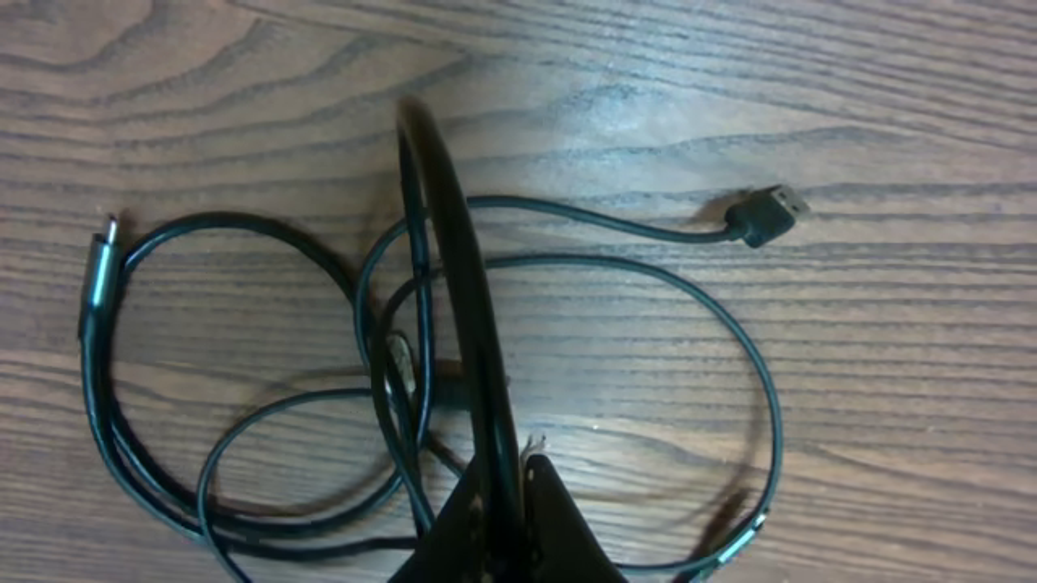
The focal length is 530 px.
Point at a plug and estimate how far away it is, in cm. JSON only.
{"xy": [762, 216], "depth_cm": 17.8}
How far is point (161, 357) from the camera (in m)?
0.19
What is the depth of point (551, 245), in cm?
18.4
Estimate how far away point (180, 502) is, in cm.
20.3
